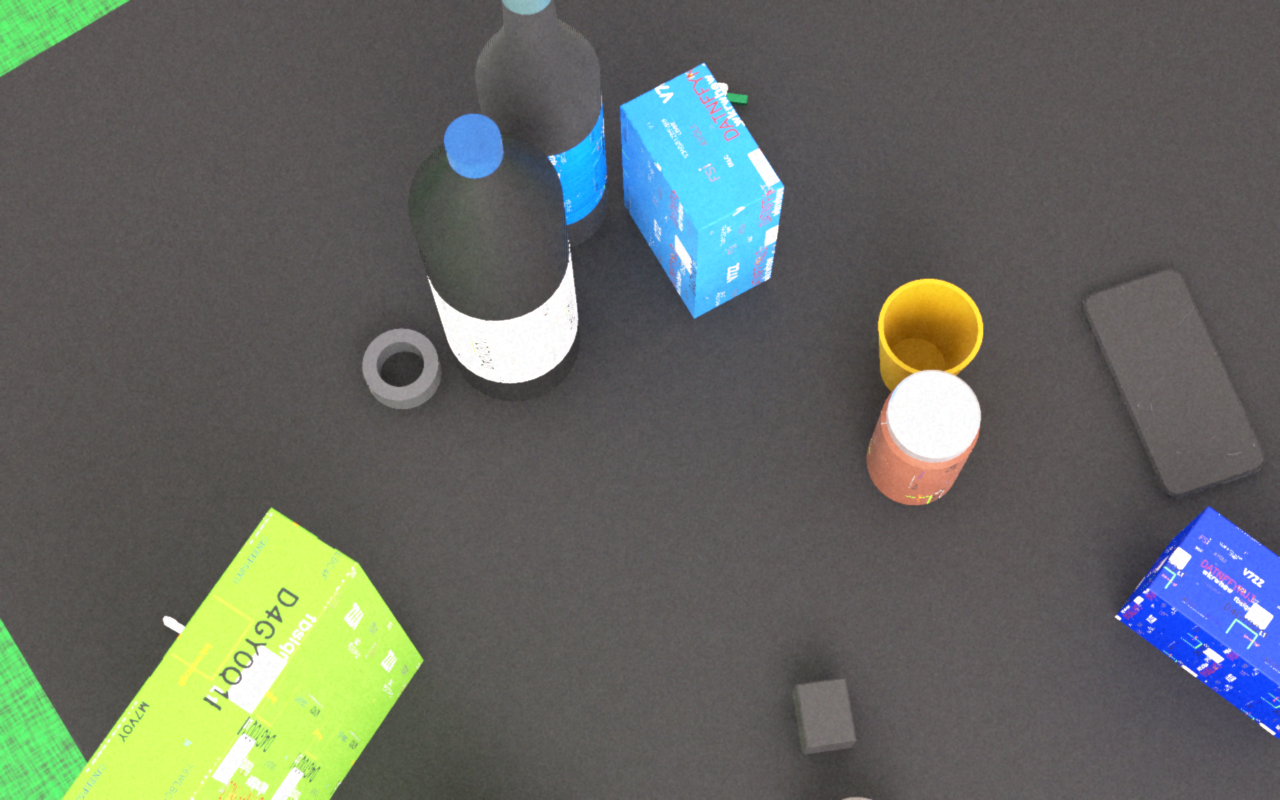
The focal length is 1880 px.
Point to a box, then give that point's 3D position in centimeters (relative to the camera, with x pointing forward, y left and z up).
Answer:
(699, 189), at (115.0, -3.6, 12.9)

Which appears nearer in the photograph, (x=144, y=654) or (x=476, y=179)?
(x=476, y=179)

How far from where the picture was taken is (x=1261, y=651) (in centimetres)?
112.4

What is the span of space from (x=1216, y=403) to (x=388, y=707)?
582 mm

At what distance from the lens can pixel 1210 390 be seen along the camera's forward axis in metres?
1.258

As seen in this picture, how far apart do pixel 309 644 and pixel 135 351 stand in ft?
1.337

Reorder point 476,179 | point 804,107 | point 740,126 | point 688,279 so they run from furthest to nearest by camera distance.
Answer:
point 804,107, point 688,279, point 740,126, point 476,179

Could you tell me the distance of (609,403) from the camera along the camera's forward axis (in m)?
1.268

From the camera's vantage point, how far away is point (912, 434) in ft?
3.749

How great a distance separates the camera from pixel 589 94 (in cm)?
112.8

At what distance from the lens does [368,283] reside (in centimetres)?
129.7

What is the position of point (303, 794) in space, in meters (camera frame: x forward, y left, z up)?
(1.117, 0.200, -0.235)

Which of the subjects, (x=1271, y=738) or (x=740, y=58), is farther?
(x=740, y=58)

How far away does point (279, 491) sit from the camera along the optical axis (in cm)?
125.2

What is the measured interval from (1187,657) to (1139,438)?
152 mm

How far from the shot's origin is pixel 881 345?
1203mm

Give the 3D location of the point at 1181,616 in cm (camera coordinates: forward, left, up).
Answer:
(113.7, -32.8, -13.1)

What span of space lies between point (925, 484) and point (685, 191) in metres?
0.241
